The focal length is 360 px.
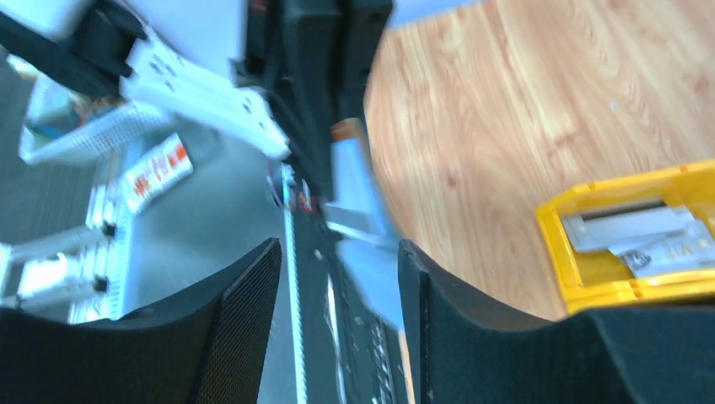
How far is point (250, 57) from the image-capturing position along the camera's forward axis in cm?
20.8

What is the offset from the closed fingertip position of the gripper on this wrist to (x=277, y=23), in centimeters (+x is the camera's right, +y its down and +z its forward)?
(-3.1, -10.5, 2.5)

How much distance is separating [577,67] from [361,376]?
1.808ft

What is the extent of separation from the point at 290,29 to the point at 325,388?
46.4cm

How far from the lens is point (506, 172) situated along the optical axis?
20.54 inches

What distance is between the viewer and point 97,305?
2.177 ft

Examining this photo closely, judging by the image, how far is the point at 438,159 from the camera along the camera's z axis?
1.847ft

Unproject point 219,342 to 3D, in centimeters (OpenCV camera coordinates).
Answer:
(-3.0, 3.2, 8.1)

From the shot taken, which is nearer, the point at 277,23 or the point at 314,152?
the point at 277,23

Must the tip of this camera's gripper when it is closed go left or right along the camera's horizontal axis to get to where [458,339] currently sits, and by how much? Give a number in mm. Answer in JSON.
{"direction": "right", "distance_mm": 25}

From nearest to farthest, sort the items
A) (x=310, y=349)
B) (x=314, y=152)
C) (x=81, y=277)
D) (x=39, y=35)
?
1. (x=314, y=152)
2. (x=39, y=35)
3. (x=310, y=349)
4. (x=81, y=277)

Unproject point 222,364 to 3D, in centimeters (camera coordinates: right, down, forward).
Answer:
(-3.0, 3.8, 8.3)

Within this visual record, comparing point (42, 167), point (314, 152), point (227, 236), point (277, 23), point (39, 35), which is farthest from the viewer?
point (42, 167)

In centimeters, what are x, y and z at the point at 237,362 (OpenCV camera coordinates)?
(-3.0, 4.2, 9.4)

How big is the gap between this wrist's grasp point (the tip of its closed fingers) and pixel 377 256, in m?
0.076

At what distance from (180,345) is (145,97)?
416 millimetres

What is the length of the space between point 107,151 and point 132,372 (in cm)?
92.6

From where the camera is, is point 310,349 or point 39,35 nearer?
point 39,35

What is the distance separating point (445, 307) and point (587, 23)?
673 mm

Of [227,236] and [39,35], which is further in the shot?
[227,236]

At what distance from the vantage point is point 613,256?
1.427 feet

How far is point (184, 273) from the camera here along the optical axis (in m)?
0.630

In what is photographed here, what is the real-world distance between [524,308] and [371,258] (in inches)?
12.49

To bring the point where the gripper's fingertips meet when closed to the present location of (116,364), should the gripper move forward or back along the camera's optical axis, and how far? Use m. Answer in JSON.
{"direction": "back", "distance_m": 0.098}

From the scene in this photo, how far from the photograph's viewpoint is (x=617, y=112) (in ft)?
1.653

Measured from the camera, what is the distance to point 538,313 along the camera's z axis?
443 mm

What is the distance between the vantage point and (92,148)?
0.780 meters
